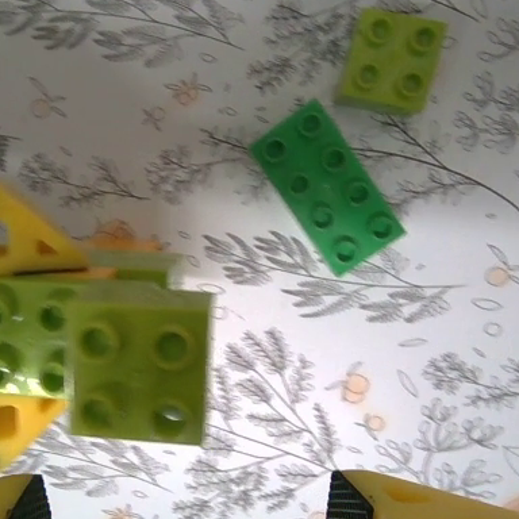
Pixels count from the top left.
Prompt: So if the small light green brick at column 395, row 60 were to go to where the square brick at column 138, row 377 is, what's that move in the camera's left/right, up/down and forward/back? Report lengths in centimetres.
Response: 8.8 centimetres left, then 10.5 centimetres down, then 7.8 centimetres back

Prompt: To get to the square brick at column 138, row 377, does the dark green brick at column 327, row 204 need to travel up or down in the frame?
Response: down

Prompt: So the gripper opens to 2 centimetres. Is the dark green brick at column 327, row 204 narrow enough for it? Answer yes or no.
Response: no

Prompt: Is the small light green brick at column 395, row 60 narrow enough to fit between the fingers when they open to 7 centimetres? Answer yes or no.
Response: yes

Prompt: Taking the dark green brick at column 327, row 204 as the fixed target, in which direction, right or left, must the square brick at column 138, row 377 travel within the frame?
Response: right

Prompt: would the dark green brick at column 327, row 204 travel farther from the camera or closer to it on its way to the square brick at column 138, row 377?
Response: closer

